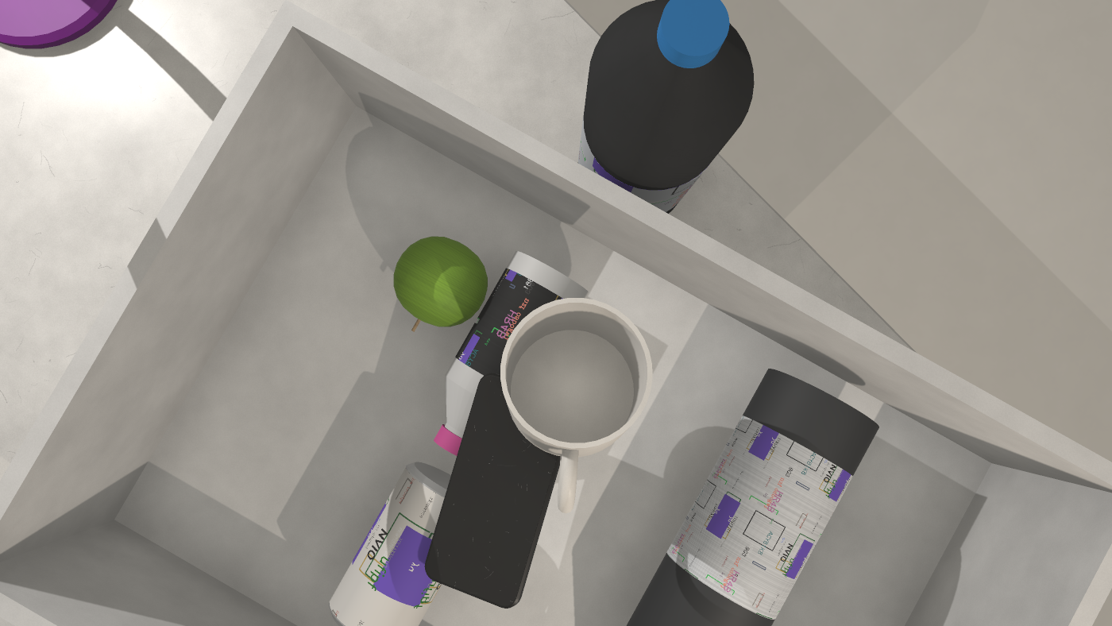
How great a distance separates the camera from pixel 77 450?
0.550 meters

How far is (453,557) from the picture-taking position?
1.944 ft

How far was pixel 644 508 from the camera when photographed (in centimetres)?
67.2

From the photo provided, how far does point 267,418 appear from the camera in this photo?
67.5cm

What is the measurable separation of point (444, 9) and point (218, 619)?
1.618ft

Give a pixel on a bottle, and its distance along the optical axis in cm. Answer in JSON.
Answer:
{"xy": [664, 97], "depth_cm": 41.5}

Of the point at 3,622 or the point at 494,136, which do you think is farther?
the point at 3,622

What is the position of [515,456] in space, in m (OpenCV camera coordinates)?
(-0.028, 0.098, 0.590)

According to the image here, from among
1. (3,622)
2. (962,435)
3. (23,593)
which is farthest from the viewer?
(3,622)

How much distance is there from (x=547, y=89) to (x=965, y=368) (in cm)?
124.6

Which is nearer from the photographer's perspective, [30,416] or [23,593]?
[23,593]

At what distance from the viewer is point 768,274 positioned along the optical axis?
0.513 meters

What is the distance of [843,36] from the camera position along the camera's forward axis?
1.653m

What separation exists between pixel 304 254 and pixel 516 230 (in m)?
0.169

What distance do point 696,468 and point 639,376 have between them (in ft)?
0.532

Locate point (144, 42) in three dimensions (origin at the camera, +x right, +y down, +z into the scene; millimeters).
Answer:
(-332, -218, 693)

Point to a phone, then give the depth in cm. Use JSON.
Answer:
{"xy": [492, 504], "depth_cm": 59.0}

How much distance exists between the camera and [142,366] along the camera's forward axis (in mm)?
575

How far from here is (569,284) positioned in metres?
0.621
